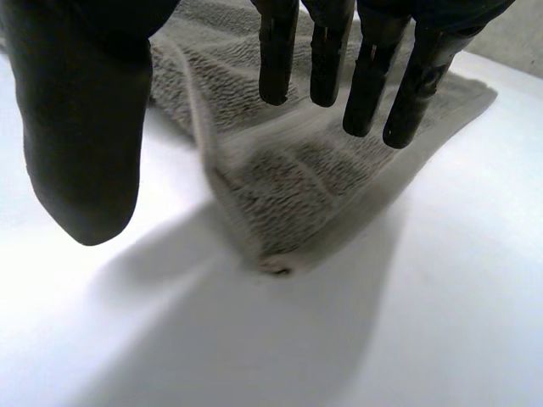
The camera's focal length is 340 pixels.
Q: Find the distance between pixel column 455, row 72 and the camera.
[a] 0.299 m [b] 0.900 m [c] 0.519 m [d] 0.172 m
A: [c]
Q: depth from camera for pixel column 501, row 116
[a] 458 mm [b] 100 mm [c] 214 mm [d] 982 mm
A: [a]
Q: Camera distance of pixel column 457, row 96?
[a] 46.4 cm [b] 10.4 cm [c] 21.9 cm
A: [a]
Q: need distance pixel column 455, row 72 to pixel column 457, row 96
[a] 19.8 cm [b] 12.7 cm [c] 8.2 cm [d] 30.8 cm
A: [c]
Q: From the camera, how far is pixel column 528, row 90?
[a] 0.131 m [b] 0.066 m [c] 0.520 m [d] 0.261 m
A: [c]
